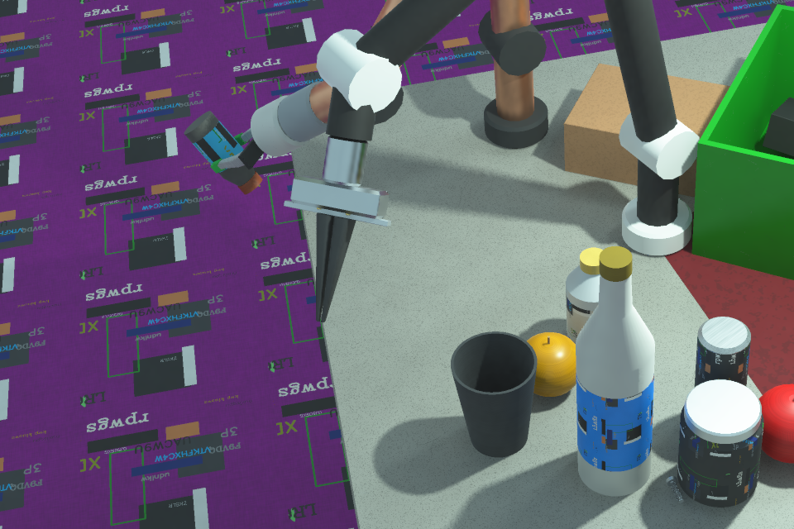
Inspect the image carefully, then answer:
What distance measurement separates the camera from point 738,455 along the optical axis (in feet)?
4.713

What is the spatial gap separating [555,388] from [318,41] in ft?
6.813

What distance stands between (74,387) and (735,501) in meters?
1.583

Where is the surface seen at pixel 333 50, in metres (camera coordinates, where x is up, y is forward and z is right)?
(0.223, 1.531, -0.066)

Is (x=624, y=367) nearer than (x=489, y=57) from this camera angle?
Yes

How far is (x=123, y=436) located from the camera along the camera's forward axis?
2.652 m

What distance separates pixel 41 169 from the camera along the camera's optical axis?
3.259 metres

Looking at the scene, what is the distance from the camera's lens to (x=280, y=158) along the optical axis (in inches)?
126.26

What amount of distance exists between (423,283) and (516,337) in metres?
0.264

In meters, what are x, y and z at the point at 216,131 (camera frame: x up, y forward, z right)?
(0.165, 1.818, -0.223)

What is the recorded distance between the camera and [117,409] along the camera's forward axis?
8.867 ft

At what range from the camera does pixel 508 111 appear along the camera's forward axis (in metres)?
1.936

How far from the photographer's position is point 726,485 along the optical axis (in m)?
1.466

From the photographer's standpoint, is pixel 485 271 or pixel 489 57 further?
pixel 489 57

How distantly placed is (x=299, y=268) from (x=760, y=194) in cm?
141.2

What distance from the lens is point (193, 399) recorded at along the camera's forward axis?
106.40 inches

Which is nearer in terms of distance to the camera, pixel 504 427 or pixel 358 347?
pixel 504 427
